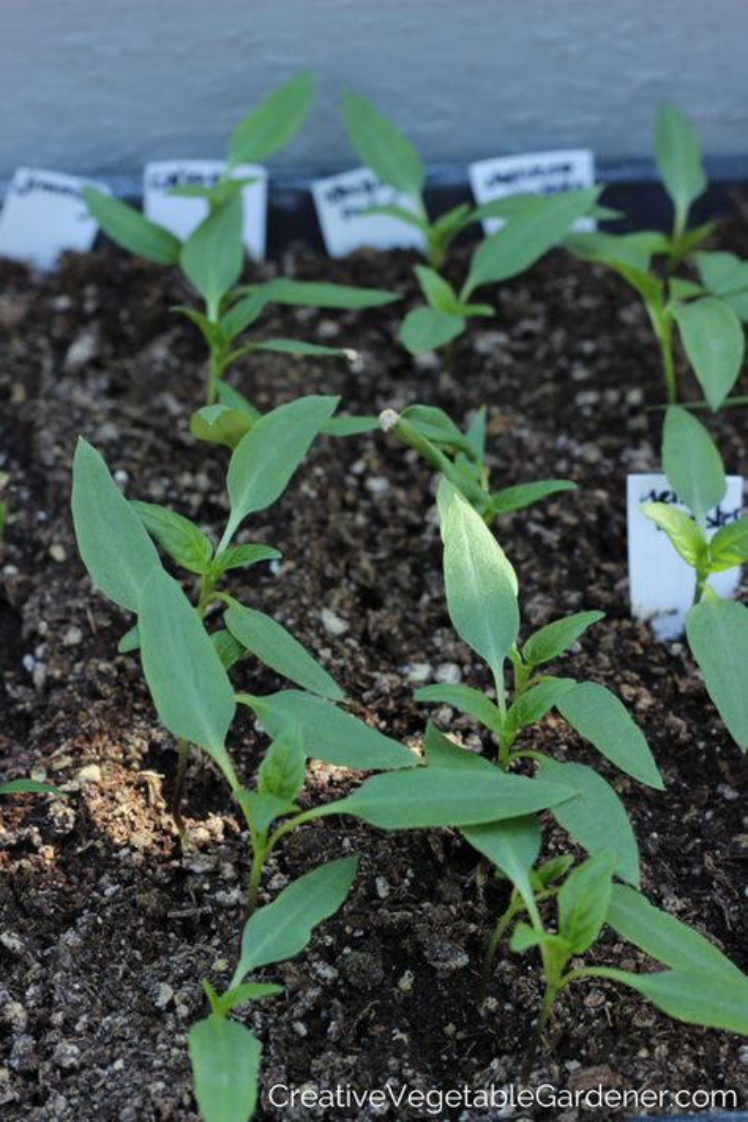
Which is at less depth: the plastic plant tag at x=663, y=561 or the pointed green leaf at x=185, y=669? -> the pointed green leaf
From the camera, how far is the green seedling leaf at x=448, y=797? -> roughly 0.32 meters
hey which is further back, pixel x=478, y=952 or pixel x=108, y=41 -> pixel x=108, y=41
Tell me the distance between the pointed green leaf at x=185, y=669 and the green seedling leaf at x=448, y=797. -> roughly 0.05 meters
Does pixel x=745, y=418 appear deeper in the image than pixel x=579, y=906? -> yes
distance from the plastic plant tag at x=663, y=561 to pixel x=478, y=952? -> roughly 0.09 meters
